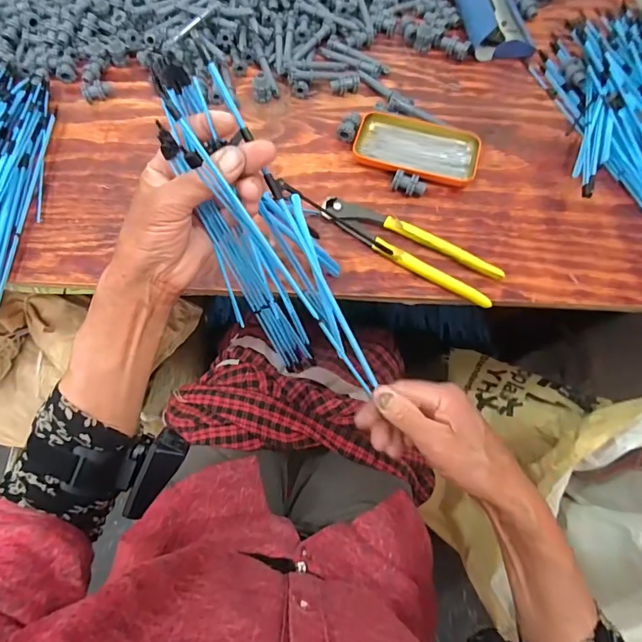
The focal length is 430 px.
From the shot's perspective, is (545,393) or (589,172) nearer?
(589,172)

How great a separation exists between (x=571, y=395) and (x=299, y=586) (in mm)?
671

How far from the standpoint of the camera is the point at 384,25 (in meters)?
0.600

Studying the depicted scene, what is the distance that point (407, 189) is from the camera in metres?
0.499

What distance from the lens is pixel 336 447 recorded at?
59.3cm

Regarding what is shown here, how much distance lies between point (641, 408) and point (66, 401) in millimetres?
608

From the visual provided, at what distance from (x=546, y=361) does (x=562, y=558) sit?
0.895 meters

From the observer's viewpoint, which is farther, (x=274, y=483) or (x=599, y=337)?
(x=599, y=337)

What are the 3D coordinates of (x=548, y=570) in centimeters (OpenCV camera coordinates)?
(16.0, 17.5, 34.7)

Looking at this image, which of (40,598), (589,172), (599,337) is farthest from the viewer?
(599,337)

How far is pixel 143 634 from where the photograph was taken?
0.251 meters

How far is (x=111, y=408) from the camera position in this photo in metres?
0.324

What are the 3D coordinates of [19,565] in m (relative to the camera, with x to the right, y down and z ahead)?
(-0.176, 0.140, 0.254)

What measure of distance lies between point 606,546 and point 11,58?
1.047 m

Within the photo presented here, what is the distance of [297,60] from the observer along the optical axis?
551mm

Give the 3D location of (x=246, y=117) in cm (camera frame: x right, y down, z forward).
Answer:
(-10.2, -27.6, 54.6)

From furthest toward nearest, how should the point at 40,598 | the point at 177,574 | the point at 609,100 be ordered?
the point at 609,100
the point at 177,574
the point at 40,598

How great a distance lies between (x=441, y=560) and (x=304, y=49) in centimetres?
114.4

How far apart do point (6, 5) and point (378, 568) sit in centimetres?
91.8

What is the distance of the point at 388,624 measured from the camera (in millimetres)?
334

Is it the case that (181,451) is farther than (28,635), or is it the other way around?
(181,451)

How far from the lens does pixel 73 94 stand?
1.859ft

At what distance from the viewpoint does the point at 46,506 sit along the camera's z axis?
30.9cm
